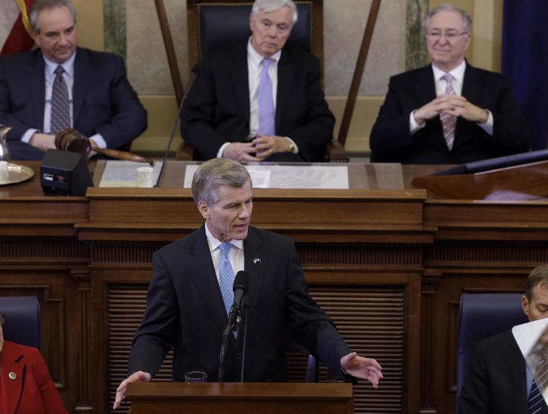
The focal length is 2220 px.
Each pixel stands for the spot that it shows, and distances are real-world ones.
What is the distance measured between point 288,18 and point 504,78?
1097 millimetres

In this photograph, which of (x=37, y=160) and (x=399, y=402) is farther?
(x=37, y=160)

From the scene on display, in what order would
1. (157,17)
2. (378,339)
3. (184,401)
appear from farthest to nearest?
1. (157,17)
2. (378,339)
3. (184,401)

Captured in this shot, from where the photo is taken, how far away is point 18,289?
27.5ft

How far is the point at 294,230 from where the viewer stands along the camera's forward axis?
8102mm

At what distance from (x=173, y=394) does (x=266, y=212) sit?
2.53 metres

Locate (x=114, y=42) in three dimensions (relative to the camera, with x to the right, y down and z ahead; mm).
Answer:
(-901, -929, 12507)

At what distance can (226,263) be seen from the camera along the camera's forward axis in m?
7.12

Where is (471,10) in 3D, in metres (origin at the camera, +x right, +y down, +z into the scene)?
(1.10, -1.10, 12.35)

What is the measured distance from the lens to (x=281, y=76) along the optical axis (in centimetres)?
1111

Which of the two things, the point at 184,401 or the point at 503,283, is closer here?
the point at 184,401

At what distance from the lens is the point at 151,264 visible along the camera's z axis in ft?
26.9

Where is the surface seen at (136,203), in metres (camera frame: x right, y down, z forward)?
(-0.51, -0.01, 8.15)

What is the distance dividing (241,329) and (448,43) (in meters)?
3.80

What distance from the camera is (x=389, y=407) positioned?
27.3 feet

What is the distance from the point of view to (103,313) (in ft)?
26.8

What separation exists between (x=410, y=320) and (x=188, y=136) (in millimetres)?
2951

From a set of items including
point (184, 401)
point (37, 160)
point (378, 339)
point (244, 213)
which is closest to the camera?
point (184, 401)

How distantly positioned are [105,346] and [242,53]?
3.30 metres

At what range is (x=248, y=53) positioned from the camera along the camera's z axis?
11.2 metres

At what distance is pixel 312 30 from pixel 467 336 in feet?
14.6

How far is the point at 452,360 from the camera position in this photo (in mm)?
8376

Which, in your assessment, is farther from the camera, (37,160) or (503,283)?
(37,160)
